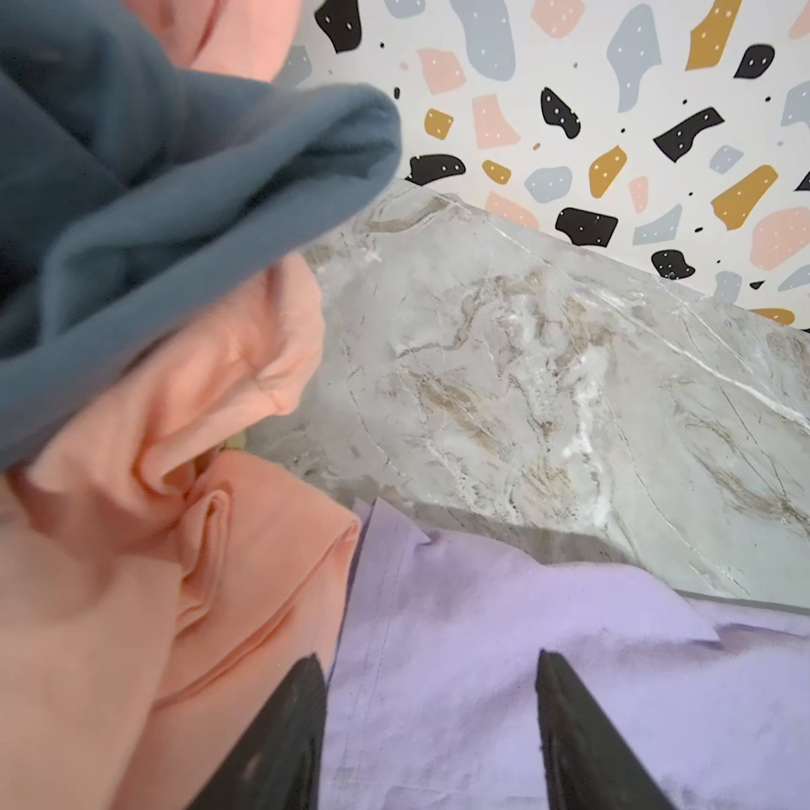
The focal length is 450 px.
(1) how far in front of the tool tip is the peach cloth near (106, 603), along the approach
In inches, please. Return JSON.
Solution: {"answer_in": 0.5}
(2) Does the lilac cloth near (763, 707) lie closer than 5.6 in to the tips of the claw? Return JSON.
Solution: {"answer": false}
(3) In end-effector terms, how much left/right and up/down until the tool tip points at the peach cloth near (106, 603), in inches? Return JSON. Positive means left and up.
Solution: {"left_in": 2.8, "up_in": 0.4}
